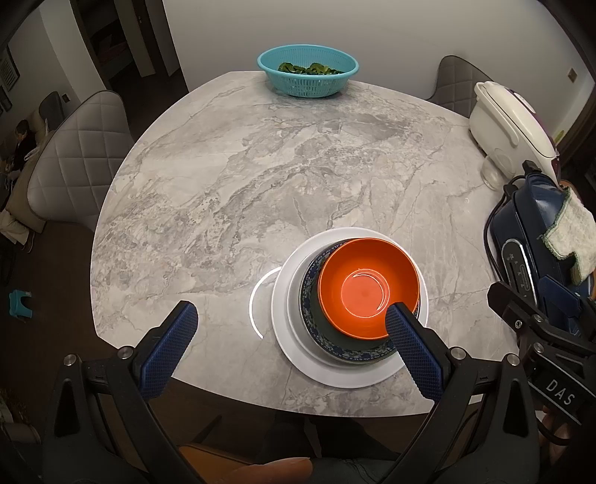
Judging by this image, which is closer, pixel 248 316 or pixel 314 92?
pixel 248 316

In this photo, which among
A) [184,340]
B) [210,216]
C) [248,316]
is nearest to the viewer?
[184,340]

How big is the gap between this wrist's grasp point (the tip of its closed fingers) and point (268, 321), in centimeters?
18.5

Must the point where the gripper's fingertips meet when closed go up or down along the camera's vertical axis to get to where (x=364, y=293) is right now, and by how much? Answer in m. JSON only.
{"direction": "down", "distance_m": 0.028}

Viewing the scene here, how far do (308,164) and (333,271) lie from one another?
0.23m

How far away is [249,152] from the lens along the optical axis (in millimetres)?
418

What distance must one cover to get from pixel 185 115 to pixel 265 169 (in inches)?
12.33

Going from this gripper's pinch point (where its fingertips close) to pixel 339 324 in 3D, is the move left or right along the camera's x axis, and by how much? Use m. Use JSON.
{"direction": "right", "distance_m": 0.048}

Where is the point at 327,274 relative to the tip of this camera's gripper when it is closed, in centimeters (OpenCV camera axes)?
(3.9, 0.3, 12.0)

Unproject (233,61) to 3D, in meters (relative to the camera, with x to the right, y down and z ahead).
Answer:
(-0.304, -0.917, 0.879)

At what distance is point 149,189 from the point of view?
1.270 ft

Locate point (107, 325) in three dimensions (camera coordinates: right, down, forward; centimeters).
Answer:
(-32.3, 14.9, 28.0)

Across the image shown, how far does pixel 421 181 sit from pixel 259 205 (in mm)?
317

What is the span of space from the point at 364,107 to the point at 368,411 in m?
0.63

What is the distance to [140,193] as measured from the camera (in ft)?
1.26

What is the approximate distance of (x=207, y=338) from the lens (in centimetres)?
28.4

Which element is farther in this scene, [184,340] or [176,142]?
[176,142]

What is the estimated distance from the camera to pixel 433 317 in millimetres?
293

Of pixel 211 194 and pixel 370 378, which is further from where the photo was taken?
pixel 211 194

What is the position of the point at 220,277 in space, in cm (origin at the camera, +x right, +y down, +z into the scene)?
(-10.6, 5.5, 32.0)

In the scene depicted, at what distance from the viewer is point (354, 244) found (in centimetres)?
24.9

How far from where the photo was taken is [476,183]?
0.41 meters

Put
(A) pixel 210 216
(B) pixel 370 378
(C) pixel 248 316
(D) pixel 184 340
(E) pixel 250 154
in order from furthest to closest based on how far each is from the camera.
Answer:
1. (E) pixel 250 154
2. (A) pixel 210 216
3. (C) pixel 248 316
4. (B) pixel 370 378
5. (D) pixel 184 340

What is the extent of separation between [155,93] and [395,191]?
2871 millimetres

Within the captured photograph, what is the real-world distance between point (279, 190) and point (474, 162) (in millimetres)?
520

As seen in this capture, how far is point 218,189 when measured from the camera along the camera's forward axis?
1.252 ft

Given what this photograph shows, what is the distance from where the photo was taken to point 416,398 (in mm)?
243
